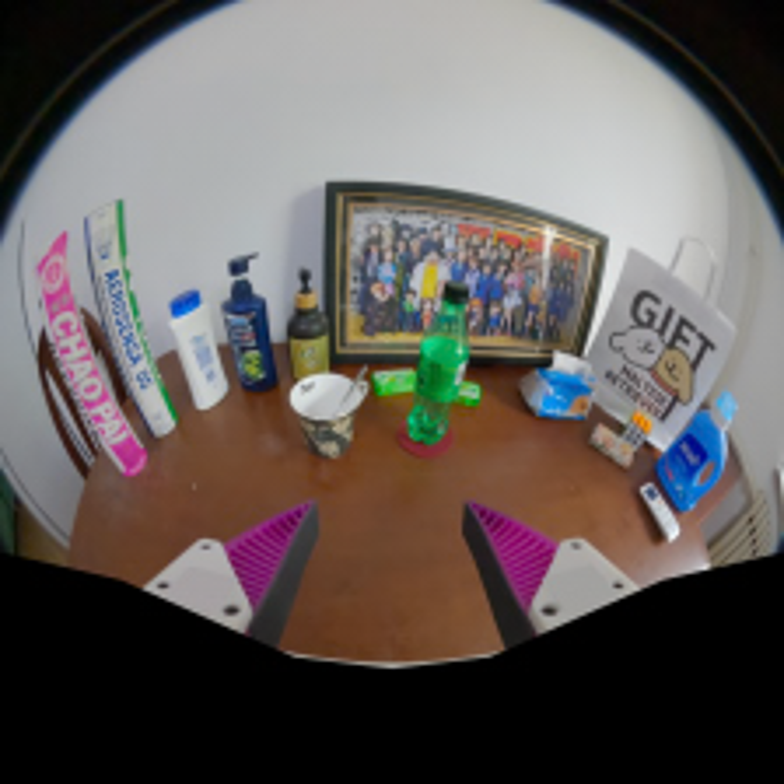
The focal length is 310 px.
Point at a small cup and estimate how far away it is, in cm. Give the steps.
Location: (313, 397)
Endpoints: (311, 448), (334, 374)
Span in the image = √((334 − 311)² + (448 − 374)²) = 77 px
Physical span ≈ 11.0 cm
Depth = focal length × physical span / span in the image = 310 × 11.0 / 77 = 44.3 cm
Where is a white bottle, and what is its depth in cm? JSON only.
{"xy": [190, 323], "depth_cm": 38.6}
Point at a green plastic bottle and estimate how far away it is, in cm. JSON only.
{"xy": [446, 348], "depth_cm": 35.4}
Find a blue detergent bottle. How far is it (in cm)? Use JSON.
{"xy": [246, 320], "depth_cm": 43.0}
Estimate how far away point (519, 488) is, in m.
0.42
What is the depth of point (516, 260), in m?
0.54
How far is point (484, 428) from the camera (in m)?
0.51
